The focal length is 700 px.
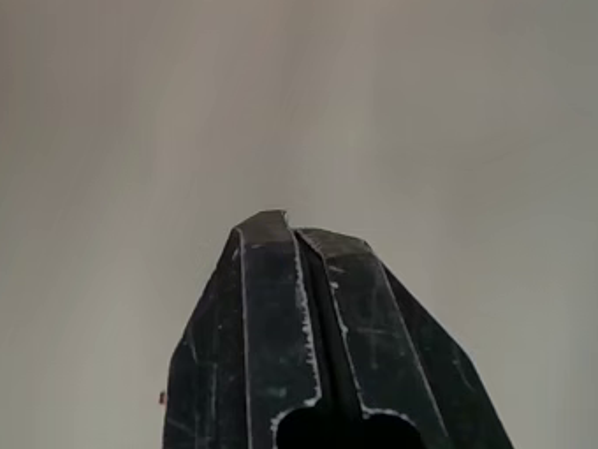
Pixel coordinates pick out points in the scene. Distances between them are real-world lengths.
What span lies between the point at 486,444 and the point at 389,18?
0.351ft

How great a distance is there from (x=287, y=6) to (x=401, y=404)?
0.352ft

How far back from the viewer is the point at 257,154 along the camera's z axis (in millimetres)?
150

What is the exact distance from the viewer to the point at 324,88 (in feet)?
0.489

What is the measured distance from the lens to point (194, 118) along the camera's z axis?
0.493ft

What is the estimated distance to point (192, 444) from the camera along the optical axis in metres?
0.061

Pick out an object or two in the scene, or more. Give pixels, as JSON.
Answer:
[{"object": "bare tabletop", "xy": [41, 228]}]

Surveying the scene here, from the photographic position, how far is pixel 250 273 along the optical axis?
0.075 meters

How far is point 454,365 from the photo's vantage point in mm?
70

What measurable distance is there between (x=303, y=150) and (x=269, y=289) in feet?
0.260

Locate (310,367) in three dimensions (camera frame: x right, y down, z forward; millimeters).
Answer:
(1, 13, 65)

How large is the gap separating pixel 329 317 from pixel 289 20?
9.5 cm

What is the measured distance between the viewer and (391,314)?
2.84 inches

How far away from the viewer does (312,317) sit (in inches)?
2.78

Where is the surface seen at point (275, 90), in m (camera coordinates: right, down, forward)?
(-0.005, -0.029, 0.150)
